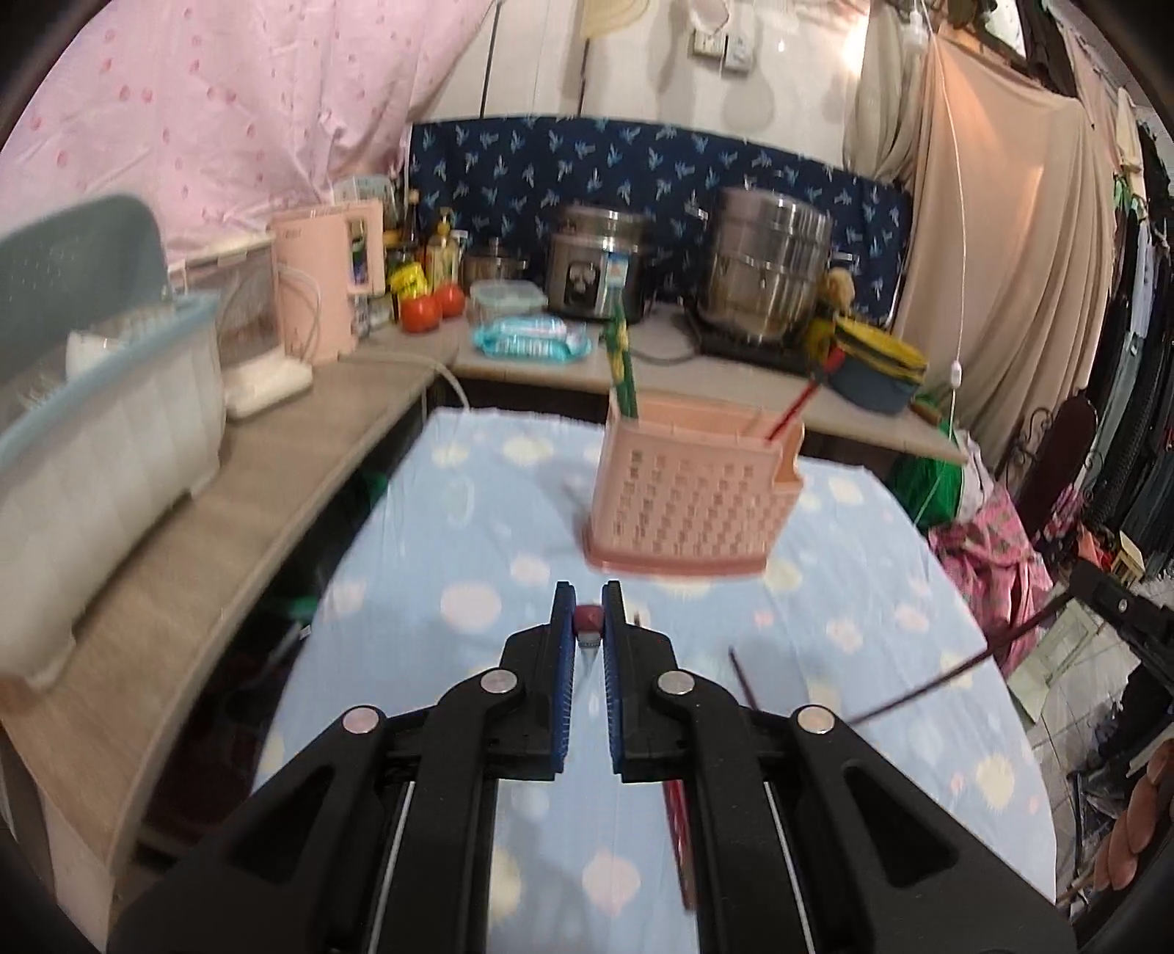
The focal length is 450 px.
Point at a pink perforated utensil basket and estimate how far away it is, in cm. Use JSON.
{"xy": [687, 496], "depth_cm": 35.5}
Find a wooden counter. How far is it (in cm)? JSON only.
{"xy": [243, 500], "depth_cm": 33.0}
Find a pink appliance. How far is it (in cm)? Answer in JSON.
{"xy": [327, 283], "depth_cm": 54.2}
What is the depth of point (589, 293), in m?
0.899
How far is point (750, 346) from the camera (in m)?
0.868
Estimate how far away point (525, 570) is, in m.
0.380
